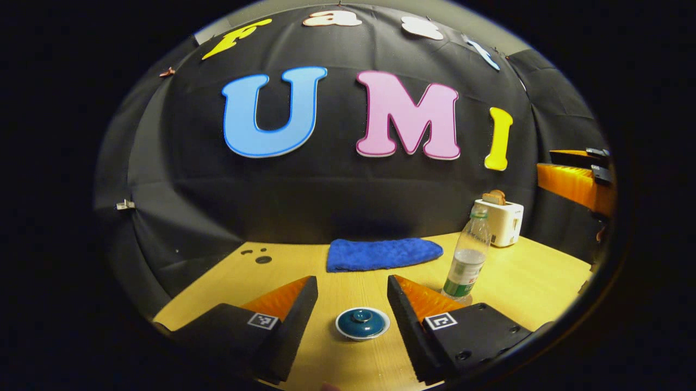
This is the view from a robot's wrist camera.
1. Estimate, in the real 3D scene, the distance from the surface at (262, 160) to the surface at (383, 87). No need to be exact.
44 cm
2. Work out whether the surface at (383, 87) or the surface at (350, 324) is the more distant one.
the surface at (383, 87)
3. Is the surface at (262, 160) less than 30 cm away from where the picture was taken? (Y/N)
N
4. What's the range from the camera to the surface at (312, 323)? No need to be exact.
23 cm
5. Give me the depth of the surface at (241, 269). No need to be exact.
41 cm
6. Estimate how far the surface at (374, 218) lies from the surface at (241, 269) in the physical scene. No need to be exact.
47 cm
